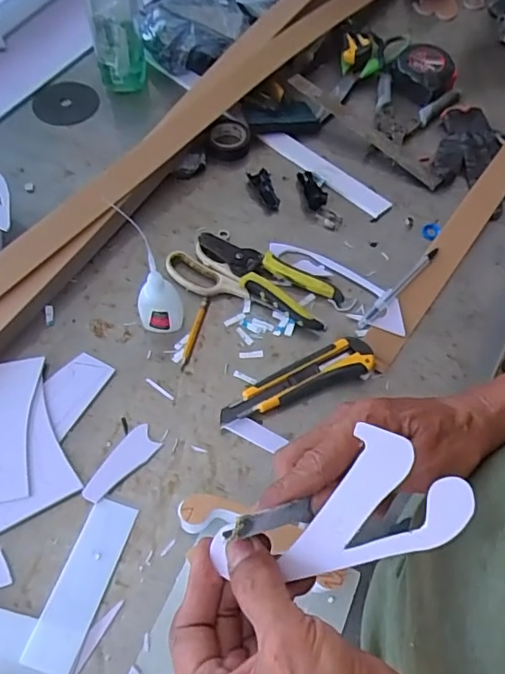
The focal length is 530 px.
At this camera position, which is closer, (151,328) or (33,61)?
(151,328)

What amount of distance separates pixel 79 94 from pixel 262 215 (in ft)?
1.082

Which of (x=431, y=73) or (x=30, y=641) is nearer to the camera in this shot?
(x=30, y=641)

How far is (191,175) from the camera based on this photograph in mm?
683

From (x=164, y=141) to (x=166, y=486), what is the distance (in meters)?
0.421

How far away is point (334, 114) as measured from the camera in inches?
28.62

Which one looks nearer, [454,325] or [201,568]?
[201,568]

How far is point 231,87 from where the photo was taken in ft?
2.383

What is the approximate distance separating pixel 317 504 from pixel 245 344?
0.291 metres

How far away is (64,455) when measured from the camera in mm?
493

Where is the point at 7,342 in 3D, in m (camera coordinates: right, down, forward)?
(-0.251, 0.005, 0.547)

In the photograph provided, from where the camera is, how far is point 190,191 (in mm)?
673

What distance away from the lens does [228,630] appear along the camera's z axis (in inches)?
10.80

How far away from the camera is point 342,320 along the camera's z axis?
1.915 feet

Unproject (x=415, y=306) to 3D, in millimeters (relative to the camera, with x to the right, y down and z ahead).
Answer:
(181, -34, 593)

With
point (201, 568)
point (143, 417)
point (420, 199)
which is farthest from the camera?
point (420, 199)

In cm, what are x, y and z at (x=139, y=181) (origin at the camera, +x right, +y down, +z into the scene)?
(-13.6, -18.7, 64.3)

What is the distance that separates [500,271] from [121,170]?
0.460 meters

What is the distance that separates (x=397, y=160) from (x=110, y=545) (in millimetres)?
570

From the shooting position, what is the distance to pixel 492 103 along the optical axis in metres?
0.843

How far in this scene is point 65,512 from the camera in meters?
0.468

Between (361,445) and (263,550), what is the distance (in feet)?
0.247

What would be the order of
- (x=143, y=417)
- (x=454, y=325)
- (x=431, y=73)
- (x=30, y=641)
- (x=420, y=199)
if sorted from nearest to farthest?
(x=30, y=641) < (x=143, y=417) < (x=454, y=325) < (x=420, y=199) < (x=431, y=73)
